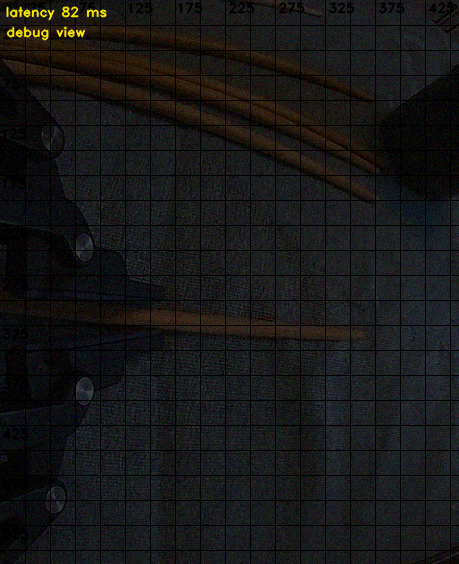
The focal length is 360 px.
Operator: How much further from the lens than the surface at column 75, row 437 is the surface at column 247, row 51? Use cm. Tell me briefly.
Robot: The surface at column 247, row 51 is farther by 6.4 cm.
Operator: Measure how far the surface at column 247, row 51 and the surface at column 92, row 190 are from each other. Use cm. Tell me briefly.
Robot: Straight line: 12.3 cm.
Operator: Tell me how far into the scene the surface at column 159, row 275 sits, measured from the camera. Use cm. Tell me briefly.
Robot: Around 13.4 cm.
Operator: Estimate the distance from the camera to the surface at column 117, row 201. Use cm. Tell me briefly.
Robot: 13.3 cm, roughly.
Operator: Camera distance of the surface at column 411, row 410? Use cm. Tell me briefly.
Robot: About 17.0 cm from the camera.
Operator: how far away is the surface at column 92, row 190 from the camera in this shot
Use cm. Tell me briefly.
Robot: Maybe 13.0 cm.
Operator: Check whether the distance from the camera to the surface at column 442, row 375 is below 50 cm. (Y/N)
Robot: Y
